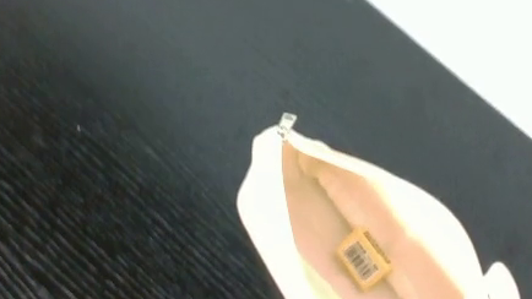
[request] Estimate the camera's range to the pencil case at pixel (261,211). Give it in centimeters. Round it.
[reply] About 48 cm
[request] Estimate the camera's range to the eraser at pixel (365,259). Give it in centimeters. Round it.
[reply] About 45 cm
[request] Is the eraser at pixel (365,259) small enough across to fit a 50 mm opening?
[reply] Yes
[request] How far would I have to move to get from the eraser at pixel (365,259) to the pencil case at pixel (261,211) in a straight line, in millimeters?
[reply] About 74 mm
